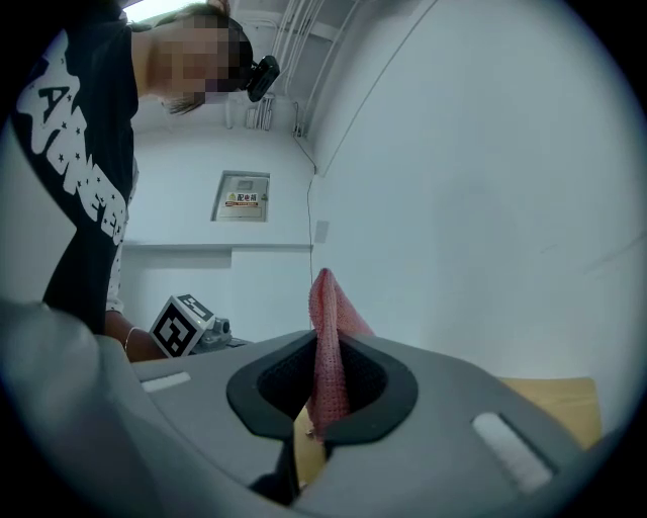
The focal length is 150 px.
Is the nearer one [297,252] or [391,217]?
[391,217]

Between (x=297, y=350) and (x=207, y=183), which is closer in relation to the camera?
(x=297, y=350)

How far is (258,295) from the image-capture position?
1067 mm

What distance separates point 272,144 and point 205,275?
1.55 meters

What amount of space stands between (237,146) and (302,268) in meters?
1.51

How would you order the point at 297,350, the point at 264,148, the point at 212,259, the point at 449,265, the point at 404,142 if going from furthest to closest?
1. the point at 264,148
2. the point at 212,259
3. the point at 404,142
4. the point at 449,265
5. the point at 297,350

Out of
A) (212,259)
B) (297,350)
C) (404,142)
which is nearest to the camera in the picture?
(297,350)

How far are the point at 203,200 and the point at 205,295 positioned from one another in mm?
785

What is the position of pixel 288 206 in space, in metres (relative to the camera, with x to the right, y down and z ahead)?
(-0.333, -0.437, 1.302)

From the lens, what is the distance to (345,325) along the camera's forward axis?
109mm

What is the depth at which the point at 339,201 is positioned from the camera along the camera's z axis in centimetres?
106.5

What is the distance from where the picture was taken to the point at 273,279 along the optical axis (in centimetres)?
113.3

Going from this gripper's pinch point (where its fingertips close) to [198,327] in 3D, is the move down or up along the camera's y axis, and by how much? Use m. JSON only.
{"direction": "down", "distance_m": 0.035}

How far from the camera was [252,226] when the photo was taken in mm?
1148

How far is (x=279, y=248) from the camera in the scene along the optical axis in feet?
3.97

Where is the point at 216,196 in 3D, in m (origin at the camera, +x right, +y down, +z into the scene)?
(-0.945, -0.512, 1.106)

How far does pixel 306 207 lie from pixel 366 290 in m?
0.94

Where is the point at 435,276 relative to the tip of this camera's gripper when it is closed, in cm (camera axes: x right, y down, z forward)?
(36.2, 1.5, 32.6)

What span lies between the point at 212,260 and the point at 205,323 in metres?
1.17

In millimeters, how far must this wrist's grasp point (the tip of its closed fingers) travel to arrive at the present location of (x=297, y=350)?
36

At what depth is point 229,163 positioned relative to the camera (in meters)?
1.22

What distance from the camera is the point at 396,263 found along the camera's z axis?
0.59 meters

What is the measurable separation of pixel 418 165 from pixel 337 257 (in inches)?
29.56

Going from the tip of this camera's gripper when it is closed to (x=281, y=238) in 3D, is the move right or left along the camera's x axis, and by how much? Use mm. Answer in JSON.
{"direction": "left", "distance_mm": 353}

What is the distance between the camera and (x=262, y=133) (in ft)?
4.84

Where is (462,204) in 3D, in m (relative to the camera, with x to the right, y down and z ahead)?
(0.390, -0.146, 0.337)

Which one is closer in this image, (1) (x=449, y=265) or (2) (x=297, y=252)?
(1) (x=449, y=265)
